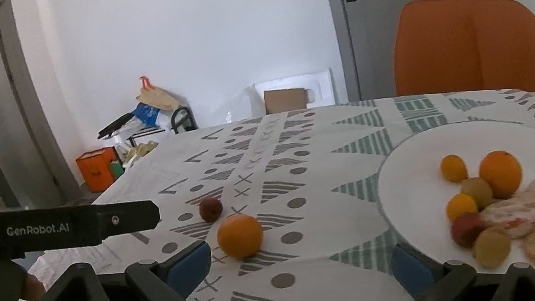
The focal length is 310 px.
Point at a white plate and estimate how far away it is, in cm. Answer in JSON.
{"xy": [414, 162], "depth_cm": 26.3}
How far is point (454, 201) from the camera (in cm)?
21.0
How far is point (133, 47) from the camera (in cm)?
173.5
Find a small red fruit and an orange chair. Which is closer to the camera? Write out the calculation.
Small red fruit: pixel (210, 209), depth ≈ 30.1 cm
Orange chair: pixel (480, 47), depth ≈ 63.1 cm
Depths: 30.1 < 63.1
Closer: small red fruit
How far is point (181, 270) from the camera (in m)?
0.102
